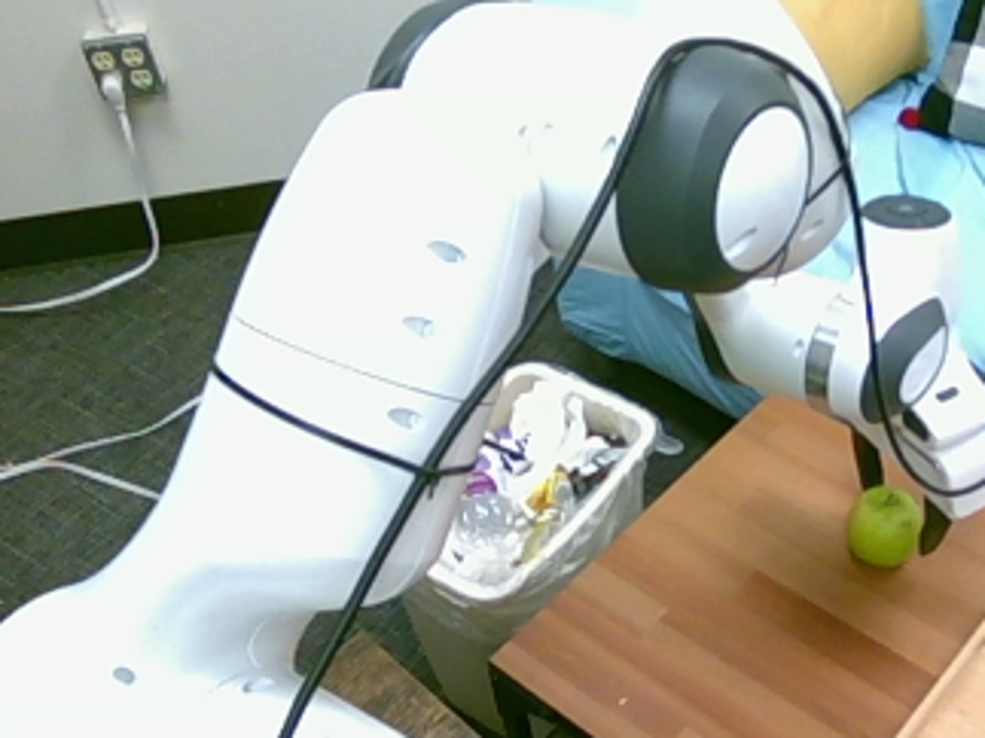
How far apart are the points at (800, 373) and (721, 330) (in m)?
0.066
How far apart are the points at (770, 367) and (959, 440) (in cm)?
18.0
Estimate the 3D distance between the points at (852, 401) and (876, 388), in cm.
2.3
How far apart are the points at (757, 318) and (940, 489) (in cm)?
23.2
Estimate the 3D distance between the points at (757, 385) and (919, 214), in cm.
17.3
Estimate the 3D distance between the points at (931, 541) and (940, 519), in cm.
3.0
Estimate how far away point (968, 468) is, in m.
0.970
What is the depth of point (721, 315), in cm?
87.1
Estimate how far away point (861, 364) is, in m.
0.856
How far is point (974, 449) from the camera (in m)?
0.967
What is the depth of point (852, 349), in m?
0.858
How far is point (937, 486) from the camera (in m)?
1.004
